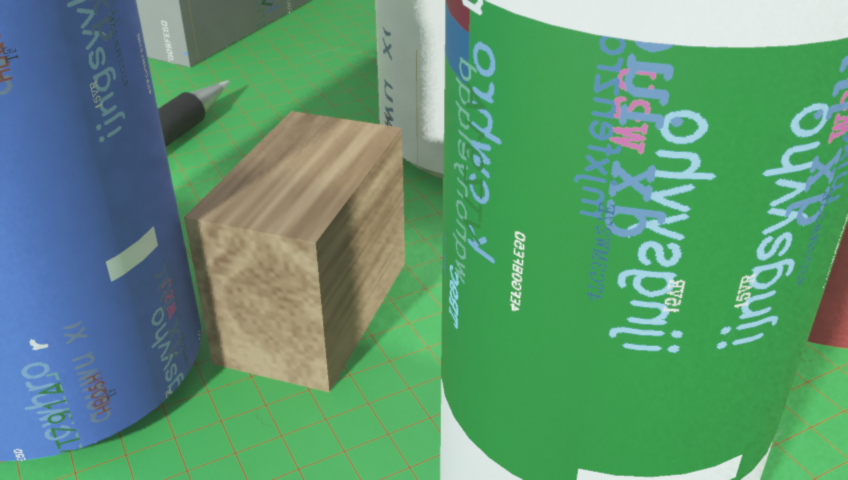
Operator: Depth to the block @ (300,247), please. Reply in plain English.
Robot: The distance between the lens and the block @ (300,247) is 18.5 centimeters.
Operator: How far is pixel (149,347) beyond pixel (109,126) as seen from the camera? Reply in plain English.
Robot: The distance from the camera to pixel (149,347) minus the distance to pixel (109,126) comes out to 2.8 centimeters.
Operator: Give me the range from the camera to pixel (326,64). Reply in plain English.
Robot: The estimated depth of pixel (326,64) from the camera is 37.1 centimeters.
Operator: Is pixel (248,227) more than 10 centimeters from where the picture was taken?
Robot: Yes
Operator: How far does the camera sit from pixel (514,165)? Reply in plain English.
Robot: Seen from the camera, pixel (514,165) lies at a depth of 10.8 centimeters.
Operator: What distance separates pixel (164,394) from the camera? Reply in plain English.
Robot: The range from the camera to pixel (164,394) is 19.8 centimeters.
